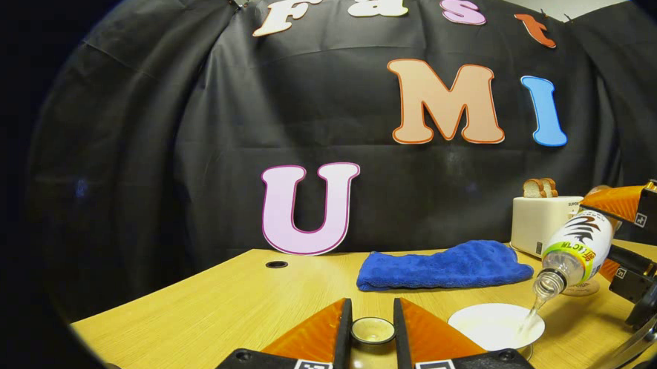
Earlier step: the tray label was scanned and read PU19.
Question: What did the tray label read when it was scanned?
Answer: The tray label read PU19.

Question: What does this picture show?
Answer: A robot's gripper holds a small round object in front of a wooden table, while another gripper tips a bottle over a white bowl near a blue towel and a toaster, with colourful letters on a black curtain behind.

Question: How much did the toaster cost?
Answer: Can't tell from the photo.

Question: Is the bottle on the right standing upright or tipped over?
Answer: The bottle is tipped over, with its mouth pointing down.

Question: Tell me the distance from the viewpoint to the counter at x=211, y=310. (in mm) Format: JSON
Answer: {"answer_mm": 305}

